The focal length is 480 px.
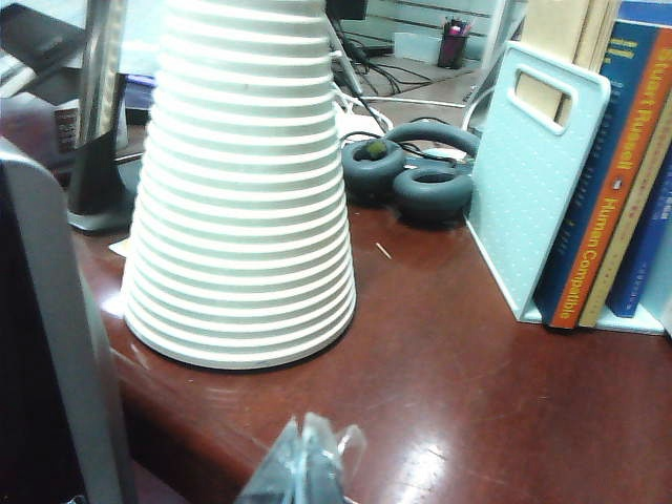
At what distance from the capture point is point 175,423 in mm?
264

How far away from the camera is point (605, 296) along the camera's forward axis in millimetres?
364

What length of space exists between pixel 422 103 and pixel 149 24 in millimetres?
799

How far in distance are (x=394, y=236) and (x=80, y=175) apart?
0.29 m

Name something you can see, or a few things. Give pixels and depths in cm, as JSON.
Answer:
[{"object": "blue book", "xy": [644, 246], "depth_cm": 36.4}]

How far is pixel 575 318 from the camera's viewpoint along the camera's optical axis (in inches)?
14.39

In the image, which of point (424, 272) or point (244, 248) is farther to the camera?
point (424, 272)

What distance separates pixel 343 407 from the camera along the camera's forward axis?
0.930ft

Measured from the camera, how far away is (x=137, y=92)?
0.66 metres

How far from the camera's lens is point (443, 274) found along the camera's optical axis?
43.3cm

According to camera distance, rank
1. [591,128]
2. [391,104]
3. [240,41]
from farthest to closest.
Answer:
[391,104], [591,128], [240,41]

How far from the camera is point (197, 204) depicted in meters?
0.27

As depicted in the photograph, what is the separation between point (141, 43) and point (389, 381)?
262 millimetres

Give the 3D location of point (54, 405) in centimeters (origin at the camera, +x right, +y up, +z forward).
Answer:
(-11.4, -6.0, 18.8)

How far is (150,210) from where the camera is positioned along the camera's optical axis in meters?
0.29

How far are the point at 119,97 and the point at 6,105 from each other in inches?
9.88

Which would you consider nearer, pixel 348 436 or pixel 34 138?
pixel 348 436

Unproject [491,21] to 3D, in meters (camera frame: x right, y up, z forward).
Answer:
(0.417, 0.658, 1.361)
